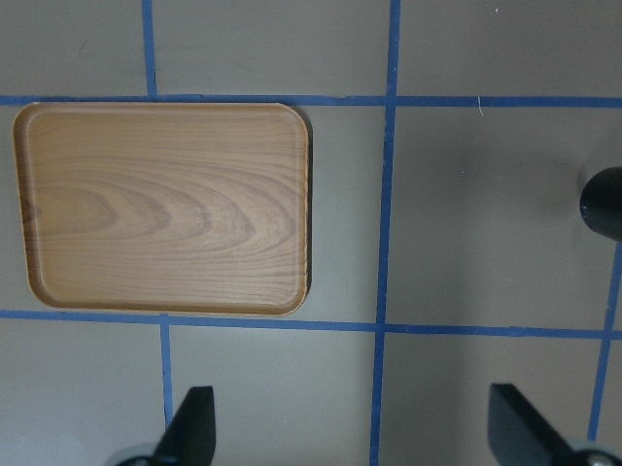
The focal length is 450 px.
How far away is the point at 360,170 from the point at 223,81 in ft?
0.541

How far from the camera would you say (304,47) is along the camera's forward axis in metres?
0.442

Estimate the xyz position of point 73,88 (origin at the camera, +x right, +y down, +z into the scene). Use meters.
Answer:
(-0.250, -0.148, 0.463)

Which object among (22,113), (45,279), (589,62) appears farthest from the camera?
(45,279)

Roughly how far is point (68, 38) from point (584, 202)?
544 millimetres

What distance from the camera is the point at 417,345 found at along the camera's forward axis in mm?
495

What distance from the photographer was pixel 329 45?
1.444 ft

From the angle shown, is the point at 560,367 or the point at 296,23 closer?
the point at 296,23

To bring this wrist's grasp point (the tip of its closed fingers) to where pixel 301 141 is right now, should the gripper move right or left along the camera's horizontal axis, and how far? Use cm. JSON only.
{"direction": "left", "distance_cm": 2.6}

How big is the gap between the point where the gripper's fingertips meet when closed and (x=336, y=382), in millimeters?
366

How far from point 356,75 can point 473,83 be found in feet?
0.377

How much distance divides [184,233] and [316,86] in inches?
8.17

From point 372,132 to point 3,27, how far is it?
1.284 ft

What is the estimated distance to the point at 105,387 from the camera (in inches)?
20.79

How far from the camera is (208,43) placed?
0.446m

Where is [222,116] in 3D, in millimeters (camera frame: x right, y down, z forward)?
(-95, -118, 458)

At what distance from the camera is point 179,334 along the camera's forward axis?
0.509 m

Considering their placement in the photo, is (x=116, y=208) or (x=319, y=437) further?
(x=319, y=437)

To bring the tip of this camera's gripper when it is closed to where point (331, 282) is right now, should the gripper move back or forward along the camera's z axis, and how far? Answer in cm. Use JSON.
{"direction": "forward", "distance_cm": 32.6}

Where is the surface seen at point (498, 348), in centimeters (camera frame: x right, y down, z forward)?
(19.9, 12.7, 49.0)

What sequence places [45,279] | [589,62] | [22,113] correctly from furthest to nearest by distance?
[45,279]
[22,113]
[589,62]

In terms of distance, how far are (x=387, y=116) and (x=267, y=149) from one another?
0.411 feet

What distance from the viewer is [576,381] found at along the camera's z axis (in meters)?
0.492

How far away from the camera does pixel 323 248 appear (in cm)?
48.0

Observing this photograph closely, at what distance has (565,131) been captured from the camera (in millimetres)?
443

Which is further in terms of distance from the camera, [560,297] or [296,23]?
[560,297]

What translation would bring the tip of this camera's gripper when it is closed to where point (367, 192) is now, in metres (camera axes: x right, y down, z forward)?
(0.042, -0.099, 0.305)
